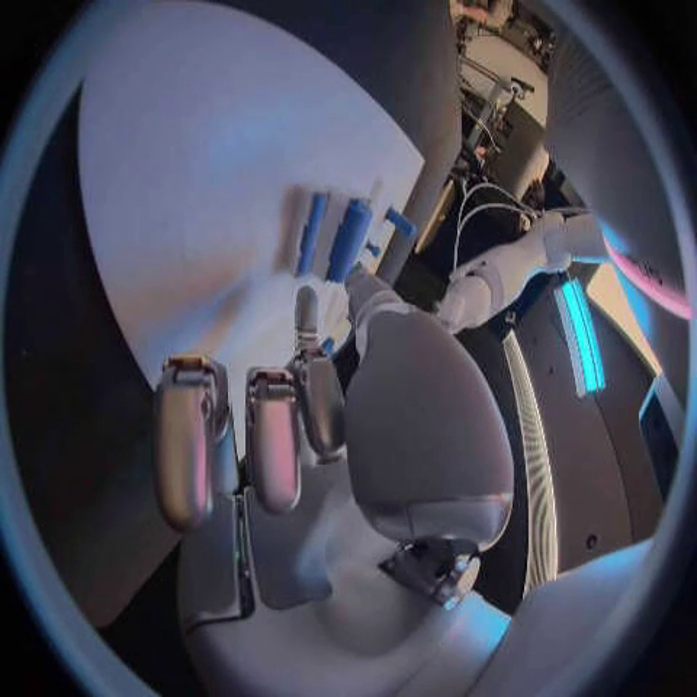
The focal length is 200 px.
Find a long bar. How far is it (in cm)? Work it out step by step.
Location: (349, 241)
Edge pixels: (336, 236), (364, 246)
Size in pixels = sqrt((364 - 336)^2 + (246 - 236)^2) = 30 px
Real size: about 2.4 cm
Distance from the camera = focal length * real size / size in pixels = 200 * 2.4 / 30 = 16.0 cm
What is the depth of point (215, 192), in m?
0.07
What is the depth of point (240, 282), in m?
0.11
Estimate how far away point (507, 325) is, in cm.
248.8
